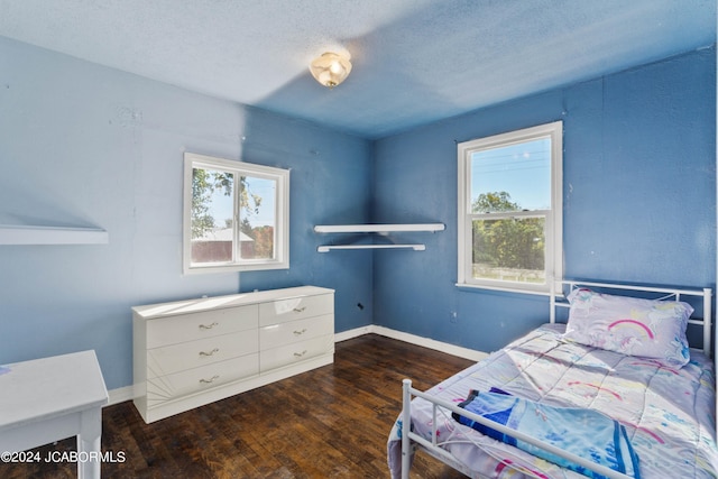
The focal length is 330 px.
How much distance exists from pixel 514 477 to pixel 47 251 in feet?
9.79

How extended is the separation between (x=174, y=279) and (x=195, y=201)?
72 cm

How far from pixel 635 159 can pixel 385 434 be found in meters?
2.70

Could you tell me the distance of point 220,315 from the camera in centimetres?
262

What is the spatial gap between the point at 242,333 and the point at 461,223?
2397 millimetres

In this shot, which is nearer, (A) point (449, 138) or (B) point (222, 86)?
(B) point (222, 86)

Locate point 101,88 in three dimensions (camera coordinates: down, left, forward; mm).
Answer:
(-1129, 1920, 2490)

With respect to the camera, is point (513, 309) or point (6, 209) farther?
point (513, 309)

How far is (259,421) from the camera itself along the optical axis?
2.33 metres

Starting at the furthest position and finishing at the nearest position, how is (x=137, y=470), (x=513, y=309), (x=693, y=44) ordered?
(x=513, y=309), (x=693, y=44), (x=137, y=470)

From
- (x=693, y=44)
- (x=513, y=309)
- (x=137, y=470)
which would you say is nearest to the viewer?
(x=137, y=470)

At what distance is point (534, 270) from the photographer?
10.2 ft

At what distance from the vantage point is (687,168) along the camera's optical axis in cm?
233

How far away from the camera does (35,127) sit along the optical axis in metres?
2.25

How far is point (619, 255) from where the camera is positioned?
260cm

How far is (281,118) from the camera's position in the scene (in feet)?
11.6

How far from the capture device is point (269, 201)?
3.57 metres

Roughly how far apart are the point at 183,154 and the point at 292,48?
1339 mm

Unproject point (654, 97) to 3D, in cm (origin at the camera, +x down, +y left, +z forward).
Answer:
(-105, -217, 245)

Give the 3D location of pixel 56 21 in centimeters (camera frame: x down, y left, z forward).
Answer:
(-131, 181, 200)

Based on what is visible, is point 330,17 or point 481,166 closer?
point 330,17

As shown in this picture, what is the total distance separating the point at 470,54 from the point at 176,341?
9.61ft

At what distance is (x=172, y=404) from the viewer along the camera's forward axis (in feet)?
7.88
